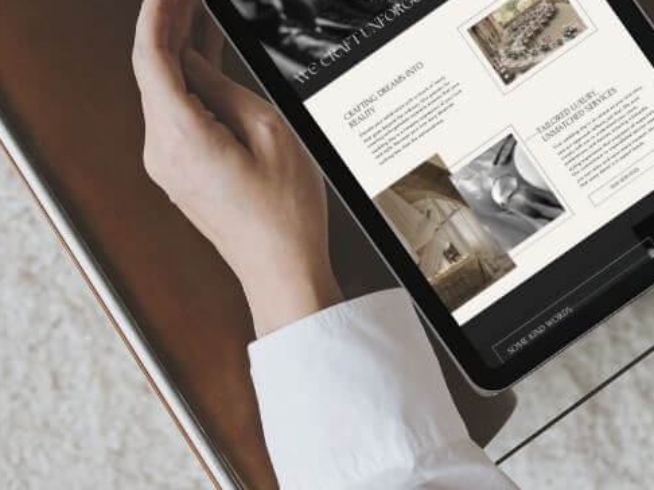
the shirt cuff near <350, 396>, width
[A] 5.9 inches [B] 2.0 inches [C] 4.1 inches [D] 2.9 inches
C
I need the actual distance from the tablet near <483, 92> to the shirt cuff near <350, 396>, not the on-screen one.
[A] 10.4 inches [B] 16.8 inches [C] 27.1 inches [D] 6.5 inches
D
